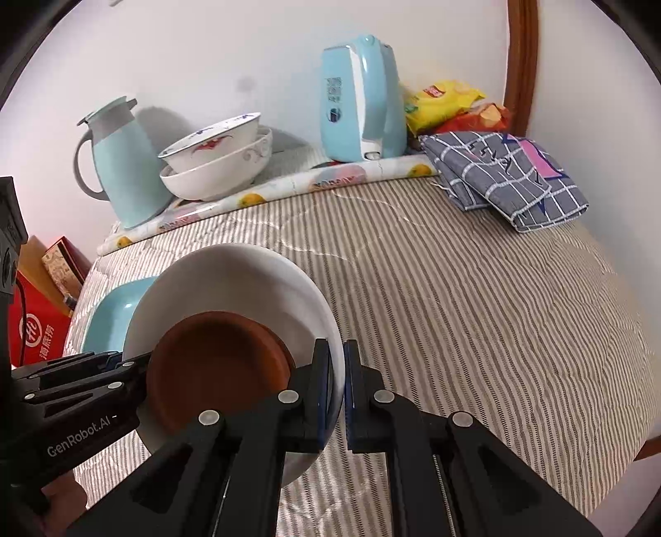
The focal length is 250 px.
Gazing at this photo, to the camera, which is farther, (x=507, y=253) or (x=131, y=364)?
(x=507, y=253)

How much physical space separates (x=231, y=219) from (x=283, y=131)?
238 millimetres

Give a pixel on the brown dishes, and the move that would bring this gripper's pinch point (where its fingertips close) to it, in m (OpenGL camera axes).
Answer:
(218,368), offset (-0.058, -0.005, 0.020)

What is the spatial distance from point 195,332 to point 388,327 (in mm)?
155

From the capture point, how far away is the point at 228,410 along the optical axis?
0.328 feet

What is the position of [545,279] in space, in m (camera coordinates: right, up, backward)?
(0.247, 0.003, -0.223)

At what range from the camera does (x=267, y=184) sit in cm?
32.5

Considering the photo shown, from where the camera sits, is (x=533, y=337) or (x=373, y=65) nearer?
(x=533, y=337)

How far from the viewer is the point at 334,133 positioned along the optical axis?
0.34 metres

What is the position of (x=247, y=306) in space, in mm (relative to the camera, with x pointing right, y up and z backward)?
(-51, -14, -142)

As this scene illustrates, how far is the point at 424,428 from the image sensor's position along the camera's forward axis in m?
0.06

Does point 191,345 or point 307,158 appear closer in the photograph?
point 191,345

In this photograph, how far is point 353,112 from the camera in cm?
30.2

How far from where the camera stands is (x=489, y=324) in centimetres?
20.4

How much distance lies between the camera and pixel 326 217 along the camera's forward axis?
30.9 cm

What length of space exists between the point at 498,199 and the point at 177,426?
0.34 m

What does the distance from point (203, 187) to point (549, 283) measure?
46.0 cm

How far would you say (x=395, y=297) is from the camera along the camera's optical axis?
0.23 meters
